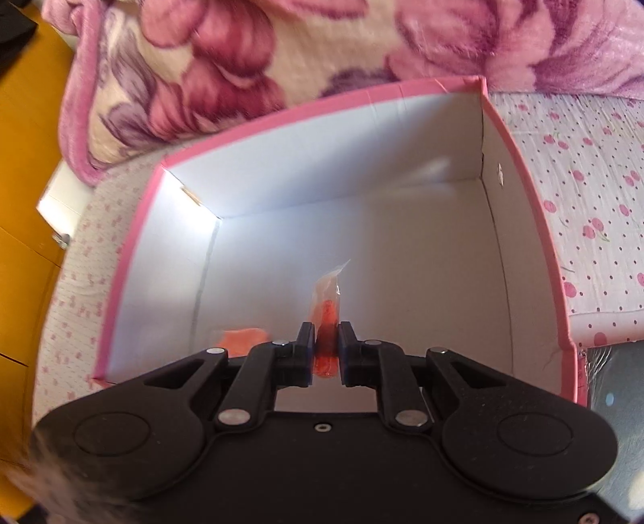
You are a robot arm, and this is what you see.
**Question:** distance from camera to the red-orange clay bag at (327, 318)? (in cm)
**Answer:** 13.3 cm

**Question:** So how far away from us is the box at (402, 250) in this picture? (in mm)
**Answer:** 230 mm

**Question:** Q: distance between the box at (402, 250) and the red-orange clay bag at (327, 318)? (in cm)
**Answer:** 12.0 cm

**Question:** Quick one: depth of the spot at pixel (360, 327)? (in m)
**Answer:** 0.216 m

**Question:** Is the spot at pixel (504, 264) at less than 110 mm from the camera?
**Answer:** nope

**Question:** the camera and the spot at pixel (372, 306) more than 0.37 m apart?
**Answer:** nope

